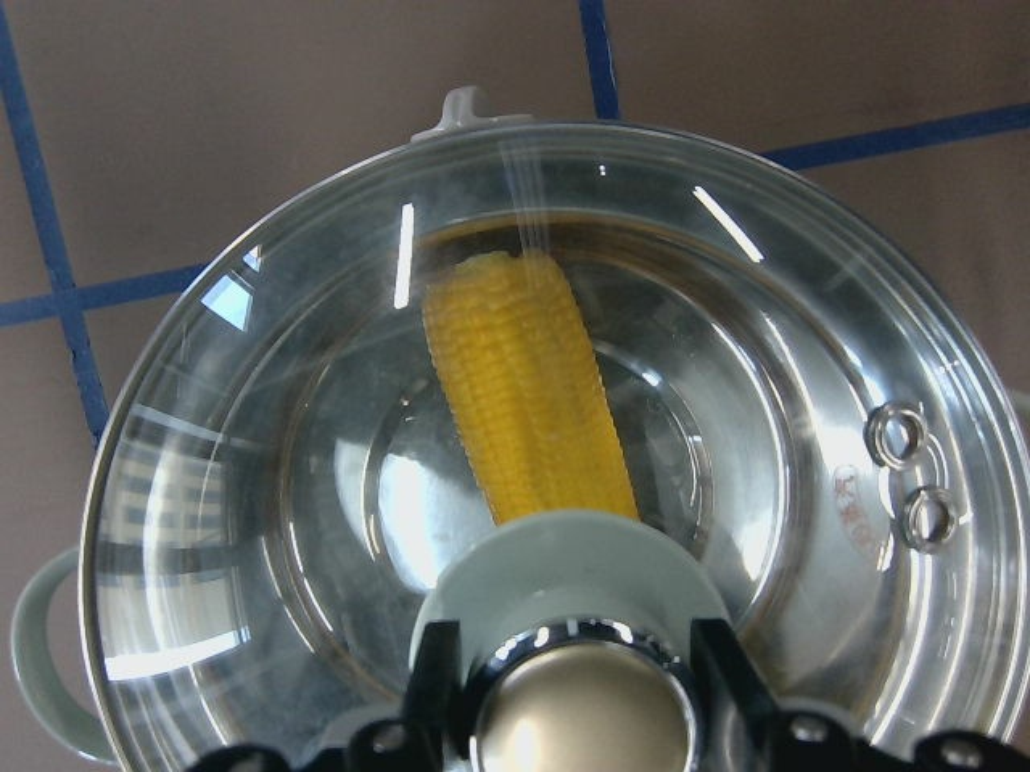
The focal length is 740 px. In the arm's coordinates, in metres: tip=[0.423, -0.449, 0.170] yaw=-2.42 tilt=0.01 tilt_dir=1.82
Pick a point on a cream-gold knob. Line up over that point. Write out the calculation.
Cream-gold knob: at (586, 708)
Where the gripper would land: (575, 660)
Gap right in the image ≈ 0.000 m
Gap up in the image ≈ 0.005 m, ignoring height (the point only appears below the landing spot because of the viewpoint)
Image right, in the arm's axes = (cos(yaw), sin(yaw)) = (cos(-2.42), sin(-2.42)) = (-0.751, -0.661)
Image up, in the arm's axes = (-sin(yaw), cos(yaw)) = (0.661, -0.751)
Move = gap right × image right + gap up × image up = 0.000 × (-0.751, -0.661) + 0.005 × (0.661, -0.751) = (0.003, -0.004) m
Goal = tip + move = (0.423, -0.449) + (0.003, -0.004) = (0.426, -0.453) m
Distance to move = √(0.003² + (-0.004)²) = 0.005 m
Lined up before moving (within 0.02 m)? 0.005 < 0.02, so yes
